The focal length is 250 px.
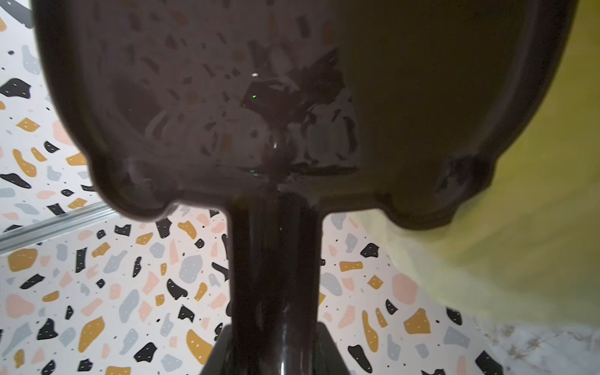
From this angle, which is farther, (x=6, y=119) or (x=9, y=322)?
(x=9, y=322)

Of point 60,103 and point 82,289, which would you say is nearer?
point 60,103

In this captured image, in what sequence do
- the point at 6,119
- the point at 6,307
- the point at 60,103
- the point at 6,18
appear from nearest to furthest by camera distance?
the point at 60,103
the point at 6,18
the point at 6,119
the point at 6,307

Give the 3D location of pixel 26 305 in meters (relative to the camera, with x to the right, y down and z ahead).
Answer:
(-0.586, 0.236, 0.468)

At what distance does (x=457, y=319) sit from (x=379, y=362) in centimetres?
17.5

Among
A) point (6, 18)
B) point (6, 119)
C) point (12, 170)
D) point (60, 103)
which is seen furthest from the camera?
point (12, 170)

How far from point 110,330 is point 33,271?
0.240m

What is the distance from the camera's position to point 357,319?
51.0cm

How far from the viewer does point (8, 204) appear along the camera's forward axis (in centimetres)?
46.8

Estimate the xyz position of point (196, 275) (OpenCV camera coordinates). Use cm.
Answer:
(-23.1, 18.2, 53.4)

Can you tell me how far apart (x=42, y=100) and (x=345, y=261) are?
0.634 meters

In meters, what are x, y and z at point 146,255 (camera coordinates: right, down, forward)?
(-0.356, 0.147, 0.545)

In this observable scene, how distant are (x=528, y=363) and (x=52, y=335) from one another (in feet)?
2.682

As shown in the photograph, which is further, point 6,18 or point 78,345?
point 78,345

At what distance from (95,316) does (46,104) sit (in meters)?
0.394

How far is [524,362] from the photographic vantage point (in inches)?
15.03

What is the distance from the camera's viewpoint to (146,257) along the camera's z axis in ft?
1.783

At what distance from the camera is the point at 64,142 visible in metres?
0.442

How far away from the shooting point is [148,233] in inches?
22.46

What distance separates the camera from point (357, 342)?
488 millimetres

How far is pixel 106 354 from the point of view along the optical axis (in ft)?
1.454

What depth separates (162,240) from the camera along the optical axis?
0.566 metres

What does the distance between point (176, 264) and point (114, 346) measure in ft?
0.593
